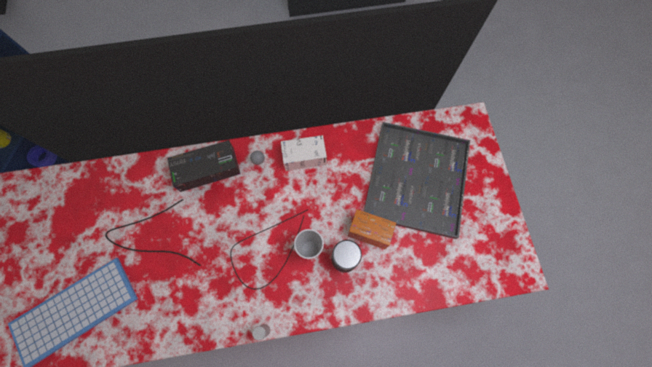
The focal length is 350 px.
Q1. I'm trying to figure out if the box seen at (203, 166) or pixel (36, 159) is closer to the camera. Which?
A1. It's the box seen at (203, 166).

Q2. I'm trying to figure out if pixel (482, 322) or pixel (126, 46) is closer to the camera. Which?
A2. It's pixel (126, 46).

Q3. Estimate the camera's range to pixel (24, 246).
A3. Roughly 98.6 cm.

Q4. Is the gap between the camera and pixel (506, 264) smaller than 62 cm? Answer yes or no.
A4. no

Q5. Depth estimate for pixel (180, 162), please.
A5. Pixel (180, 162) sits about 100.5 cm away.

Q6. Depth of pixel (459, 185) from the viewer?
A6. 104.5 cm.

